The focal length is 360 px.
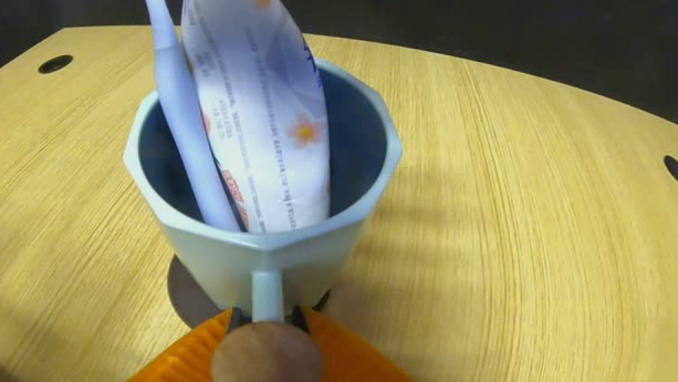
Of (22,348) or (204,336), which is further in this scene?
(22,348)

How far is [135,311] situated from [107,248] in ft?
0.198

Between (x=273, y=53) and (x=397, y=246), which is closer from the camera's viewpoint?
(x=273, y=53)

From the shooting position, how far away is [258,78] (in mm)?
109

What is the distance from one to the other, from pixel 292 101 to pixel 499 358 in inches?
8.66

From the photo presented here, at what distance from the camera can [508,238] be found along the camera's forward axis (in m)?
0.269

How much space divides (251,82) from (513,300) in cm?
23.7

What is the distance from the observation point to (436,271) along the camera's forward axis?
0.242m

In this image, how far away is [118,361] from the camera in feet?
0.540

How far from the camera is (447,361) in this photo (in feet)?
0.653

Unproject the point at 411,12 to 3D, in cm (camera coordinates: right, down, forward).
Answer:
(10.5, -24.9, 40.6)

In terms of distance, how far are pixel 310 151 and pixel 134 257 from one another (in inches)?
6.71

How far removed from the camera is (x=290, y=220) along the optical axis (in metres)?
0.132

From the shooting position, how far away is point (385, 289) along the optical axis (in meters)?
0.229

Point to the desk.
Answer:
(503, 194)

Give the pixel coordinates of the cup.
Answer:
(259,255)

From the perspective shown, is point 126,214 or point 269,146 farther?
point 126,214

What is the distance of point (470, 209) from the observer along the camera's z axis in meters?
0.284

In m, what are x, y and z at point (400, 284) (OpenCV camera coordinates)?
(0.043, 0.068, 0.233)
